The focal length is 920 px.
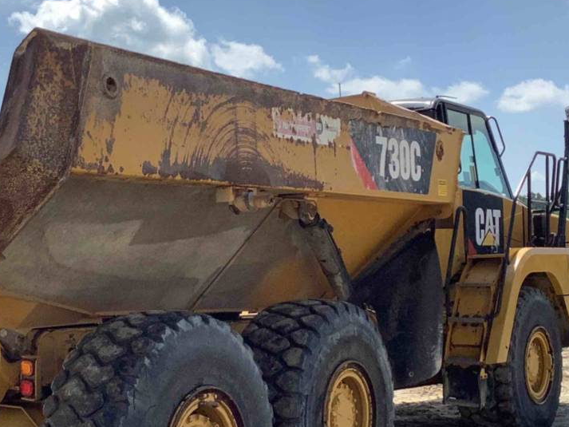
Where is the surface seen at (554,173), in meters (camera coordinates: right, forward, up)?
(2.13, 7.66, 0.31)

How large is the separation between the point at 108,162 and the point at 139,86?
13.0 inches

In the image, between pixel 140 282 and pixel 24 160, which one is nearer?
pixel 24 160

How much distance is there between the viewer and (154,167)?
348 centimetres

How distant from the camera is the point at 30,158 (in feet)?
10.0

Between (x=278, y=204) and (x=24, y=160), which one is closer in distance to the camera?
(x=24, y=160)

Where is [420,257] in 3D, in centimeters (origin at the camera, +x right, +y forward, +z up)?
(88, 615, -29)

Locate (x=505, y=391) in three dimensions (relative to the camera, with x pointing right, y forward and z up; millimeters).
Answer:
(1624, 6924, -1316)

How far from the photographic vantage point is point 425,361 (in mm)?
6163

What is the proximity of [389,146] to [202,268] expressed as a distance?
4.59ft

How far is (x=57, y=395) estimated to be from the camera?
335 cm

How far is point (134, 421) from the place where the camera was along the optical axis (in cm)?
329

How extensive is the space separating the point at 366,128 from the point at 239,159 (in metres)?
1.22

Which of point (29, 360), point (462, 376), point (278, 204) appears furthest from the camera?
point (462, 376)

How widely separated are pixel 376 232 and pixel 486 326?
148 cm

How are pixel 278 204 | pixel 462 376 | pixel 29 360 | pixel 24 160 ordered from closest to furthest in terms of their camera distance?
pixel 24 160 < pixel 29 360 < pixel 278 204 < pixel 462 376

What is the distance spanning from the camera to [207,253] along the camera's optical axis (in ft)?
14.2

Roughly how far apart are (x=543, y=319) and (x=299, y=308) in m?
3.50

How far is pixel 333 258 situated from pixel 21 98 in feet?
7.82

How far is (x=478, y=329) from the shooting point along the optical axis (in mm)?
6637

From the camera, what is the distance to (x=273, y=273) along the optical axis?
16.3 ft

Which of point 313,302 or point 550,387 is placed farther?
point 550,387

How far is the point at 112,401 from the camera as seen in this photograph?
328cm
